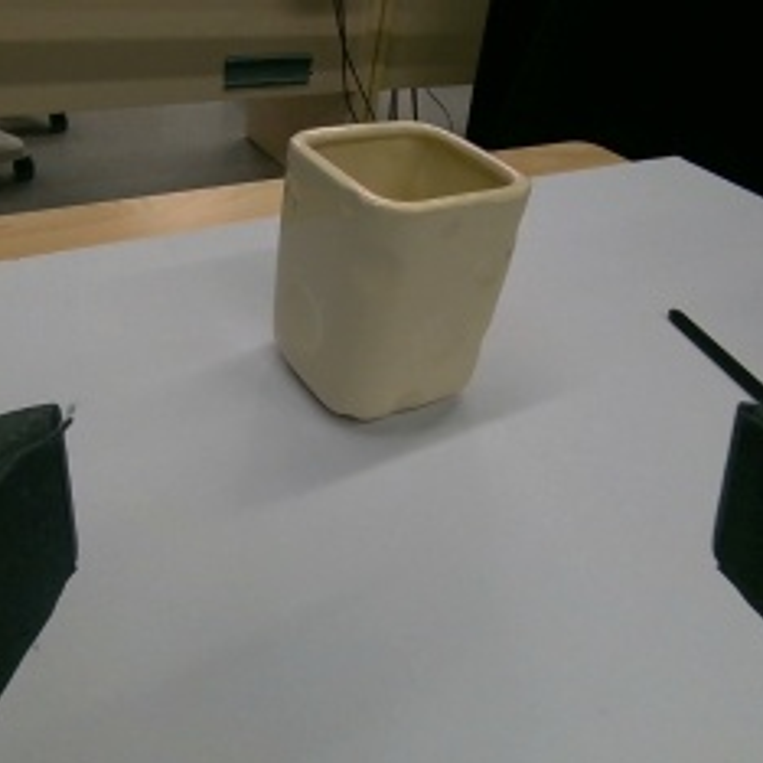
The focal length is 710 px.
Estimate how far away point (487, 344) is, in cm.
38.2
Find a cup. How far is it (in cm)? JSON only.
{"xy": [409, 324], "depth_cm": 28.0}
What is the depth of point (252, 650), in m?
0.227
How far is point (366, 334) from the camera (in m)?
0.281
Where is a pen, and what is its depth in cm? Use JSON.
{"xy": [718, 357], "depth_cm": 39.8}
